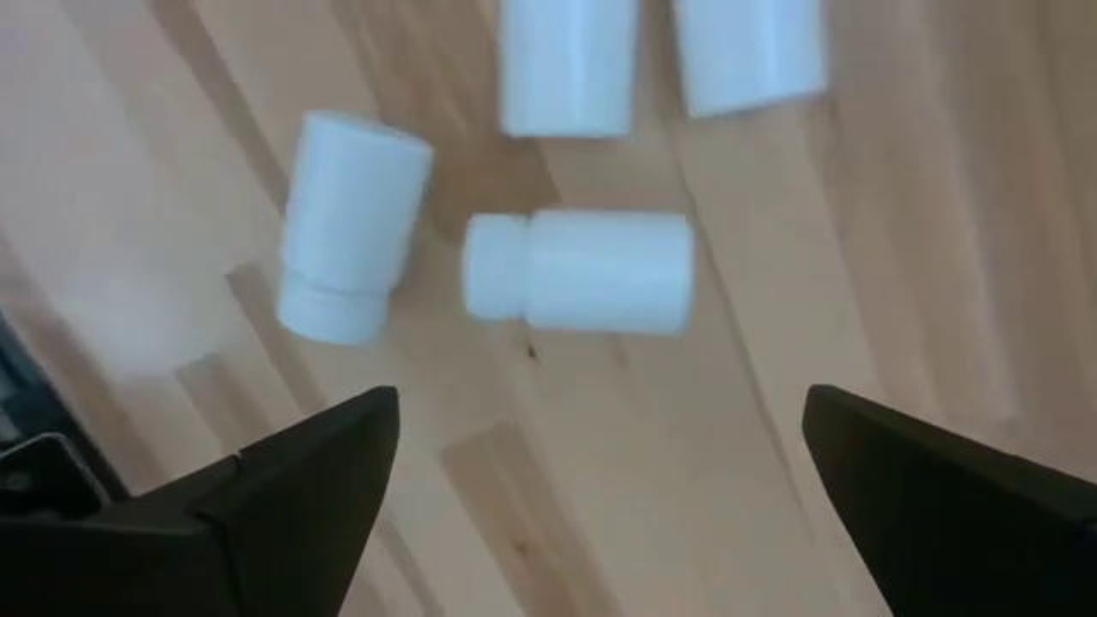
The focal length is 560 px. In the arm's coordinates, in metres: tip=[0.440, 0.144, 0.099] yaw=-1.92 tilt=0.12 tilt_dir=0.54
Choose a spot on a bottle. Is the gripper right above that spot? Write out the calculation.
Bottle: pixel (569, 268)
Spot straight below the gripper: (606, 310)
Error right in the picture ≈ -0.012 m
Error up in the picture ≈ 0.013 m
Picture right, in the arm's axes = (cos(yaw), sin(yaw)) = (cos(-1.92), sin(-1.92)) = (-0.342, -0.940)
Picture up, in the arm's axes = (-sin(yaw), cos(yaw)) = (0.940, -0.342)
Move = error right × picture right + error up × picture up = -0.012 × (-0.342, -0.940) + 0.013 × (0.940, -0.342) = (0.016, 0.007) m
Goal = tip + move = (0.440, 0.144) + (0.016, 0.007) = (0.456, 0.151) m
Distance to move = √(0.016² + 0.007²) = 0.017 m
Lined up (within 0.02 m)? 0.017 < 0.02, so yes
